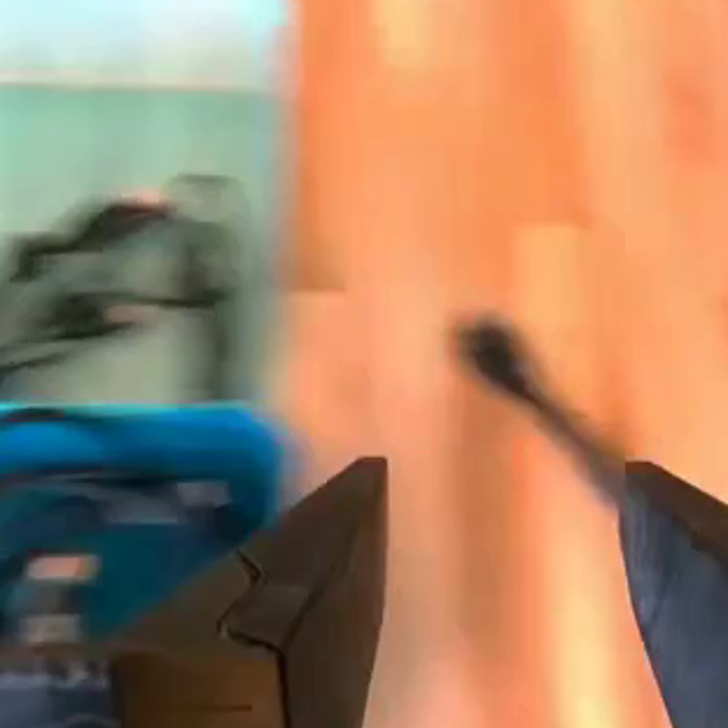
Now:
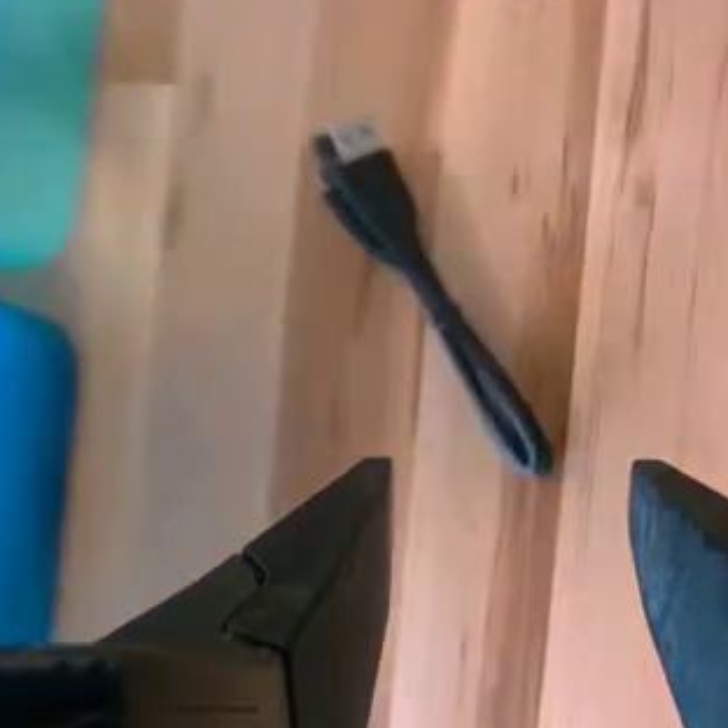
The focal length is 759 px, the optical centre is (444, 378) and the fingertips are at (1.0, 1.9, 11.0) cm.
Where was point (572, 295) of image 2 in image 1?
[623, 402]
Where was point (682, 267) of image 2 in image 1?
[678, 376]
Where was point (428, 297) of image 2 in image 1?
[531, 414]
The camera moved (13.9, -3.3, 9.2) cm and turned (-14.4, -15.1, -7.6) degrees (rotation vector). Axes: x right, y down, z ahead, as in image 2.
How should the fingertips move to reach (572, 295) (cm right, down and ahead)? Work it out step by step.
Match in image 1: (623, 402)
Lens distortion: small
Without the rotation = (623, 402) rotated by (14.4, 15.1, 7.6) degrees = (869, 242)
Parallax in x = 869 - 572 = 297 px
Pixels from centre = 869 - 444 = 425 px
Depth = (focal length * move right - pixels from centre * move ahead) / parallax = (759 * 13.9 - 425 * 9.2) / 297 = (10550.1 - 3910) / 297 = 6640.1 / 297 = 22.4 cm
Right of the camera = (x - centre x) * depth / focal length = (572 - 444) * 22.4 / 759 = 3.8 cm
Down from the camera = (y - centre y) * depth / focal length = (295 - 378) * 22.4 / 759 = -2.4 cm
Offset = (right, down, depth) - fingertips = (3.8, -2.4, 22.4) - (1.0, 1.9, 11.0) = (2.8, -4.3, 11.4) cm
Would closing now pinch that exact spot? no
